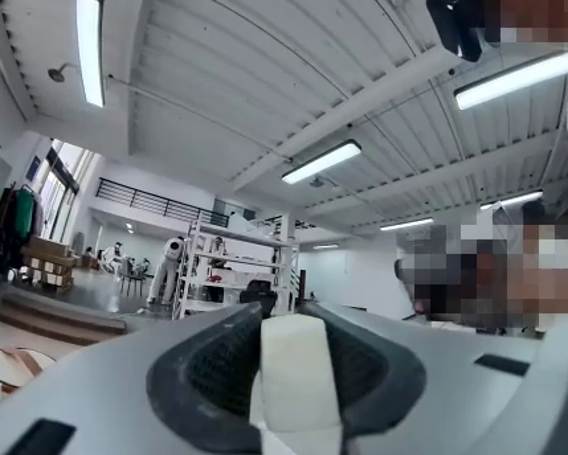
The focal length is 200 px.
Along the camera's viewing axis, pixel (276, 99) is 1.81 m out.
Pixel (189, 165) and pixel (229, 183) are 0.83 m apart.
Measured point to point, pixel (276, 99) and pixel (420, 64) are 1.38 m apart.
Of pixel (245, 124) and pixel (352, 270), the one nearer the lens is pixel (245, 124).
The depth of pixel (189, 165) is 3.25 m.
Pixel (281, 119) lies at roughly 2.10 m from the camera.
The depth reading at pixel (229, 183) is 3.78 m.
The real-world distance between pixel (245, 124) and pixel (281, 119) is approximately 0.45 m.
